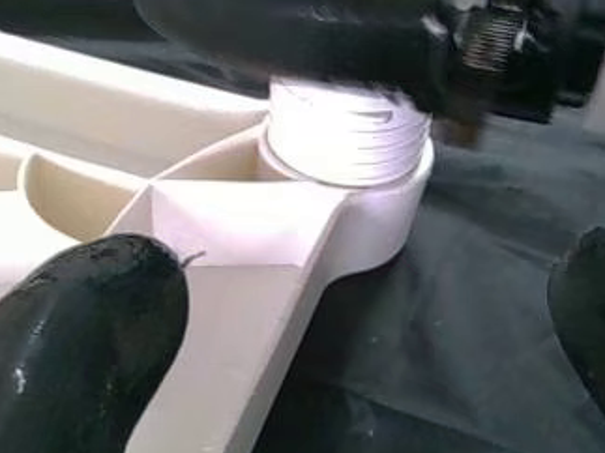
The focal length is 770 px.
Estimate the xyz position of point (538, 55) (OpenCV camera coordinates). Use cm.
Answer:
(4.5, -3.3, 14.6)

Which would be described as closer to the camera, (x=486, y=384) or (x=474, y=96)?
(x=474, y=96)

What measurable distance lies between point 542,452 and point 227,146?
0.391ft

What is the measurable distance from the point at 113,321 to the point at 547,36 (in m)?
0.103

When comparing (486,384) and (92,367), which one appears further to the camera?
(486,384)

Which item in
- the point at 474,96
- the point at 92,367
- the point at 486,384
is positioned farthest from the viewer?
the point at 486,384

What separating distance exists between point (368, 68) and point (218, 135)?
0.111 metres

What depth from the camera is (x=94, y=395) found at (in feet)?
0.233

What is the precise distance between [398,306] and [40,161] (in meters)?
0.114

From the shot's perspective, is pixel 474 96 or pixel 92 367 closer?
pixel 92 367

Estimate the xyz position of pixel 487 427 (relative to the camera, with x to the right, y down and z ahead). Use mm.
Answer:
(50, 55, 207)

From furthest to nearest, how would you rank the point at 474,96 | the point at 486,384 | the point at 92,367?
the point at 486,384 > the point at 474,96 > the point at 92,367

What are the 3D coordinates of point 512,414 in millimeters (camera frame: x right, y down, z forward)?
(58, 52, 211)

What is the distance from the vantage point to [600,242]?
93 millimetres

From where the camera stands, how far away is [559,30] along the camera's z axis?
5.65 inches

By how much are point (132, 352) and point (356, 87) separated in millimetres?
87

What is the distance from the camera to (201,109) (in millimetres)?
246

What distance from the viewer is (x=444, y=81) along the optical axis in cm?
14.8

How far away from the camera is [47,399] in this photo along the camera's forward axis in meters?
0.065

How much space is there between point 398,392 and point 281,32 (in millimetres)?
112

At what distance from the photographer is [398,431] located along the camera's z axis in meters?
0.205

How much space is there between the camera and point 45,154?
0.637ft

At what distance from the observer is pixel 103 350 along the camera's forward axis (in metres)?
0.075
